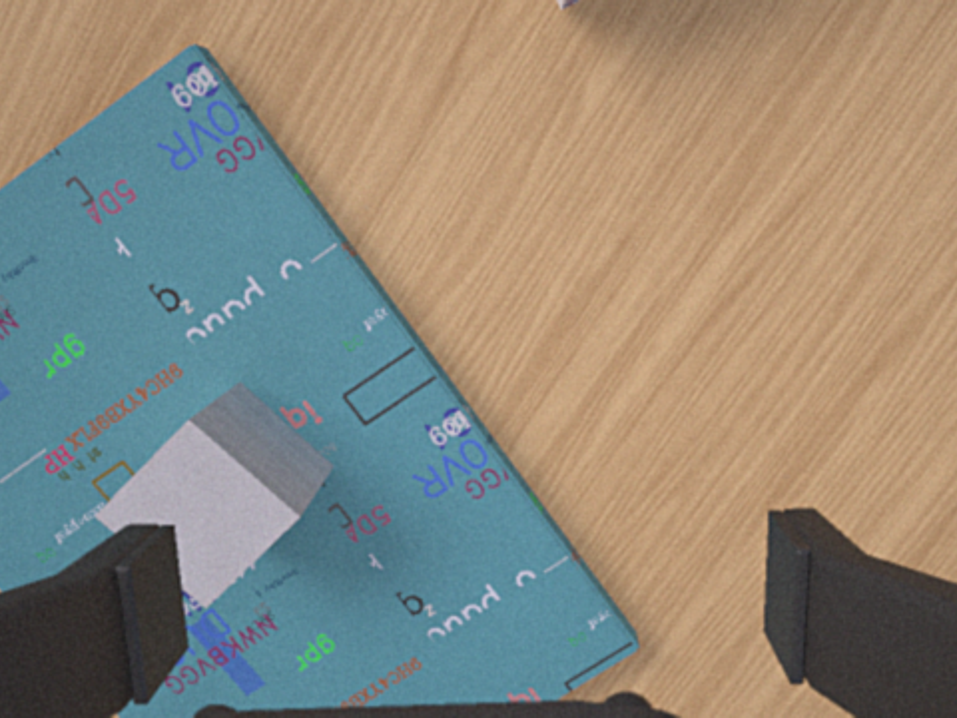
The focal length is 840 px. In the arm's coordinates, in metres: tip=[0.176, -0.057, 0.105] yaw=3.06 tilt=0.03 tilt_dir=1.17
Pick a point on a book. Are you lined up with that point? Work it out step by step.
Book: pixel (186, 310)
Spot straight below the gripper: (508, 368)
Offset right in the picture ≈ -0.095 m
Offset up in the picture ≈ 0.022 m
Picture right, in the arm's axes = (cos(yaw), sin(yaw)) = (cos(3.06), sin(3.06)) = (-0.997, 0.082)
Picture up, in the arm's axes = (-sin(yaw), cos(yaw)) = (-0.082, -0.997)
Move = offset right * picture right + offset up * picture up = -0.095 * (-0.997, 0.082) + 0.022 * (-0.082, -0.997) = (0.093, -0.030) m
Target = tip + move = (0.176, -0.057) + (0.093, -0.030) = (0.269, -0.087) m
Distance to move = sqrt(0.093^2 + (-0.030)^2) = 0.098 m
Lined up (within 0.02 m)? 0.098 >= 0.02, so no
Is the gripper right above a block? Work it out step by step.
Block: pixel (222, 489)
Spot straight below the gripper: (508, 368)
Offset right in the picture ≈ -0.075 m
Offset up in the picture ≈ -0.019 m
Picture right, in the arm's axes = (cos(yaw), sin(yaw)) = (cos(3.06), sin(3.06)) = (-0.997, 0.082)
Picture up, in the arm's axes = (-sin(yaw), cos(yaw)) = (-0.082, -0.997)
Move = offset right * picture right + offset up * picture up = -0.075 * (-0.997, 0.082) + (-0.019) * (-0.082, -0.997) = (0.076, 0.013) m
Target = tip + move = (0.176, -0.057) + (0.076, 0.013) = (0.252, -0.044) m
Distance to move = sqrt(0.076^2 + 0.013^2) = 0.077 m
Lined up (within 0.02 m)? 0.077 >= 0.02, so no
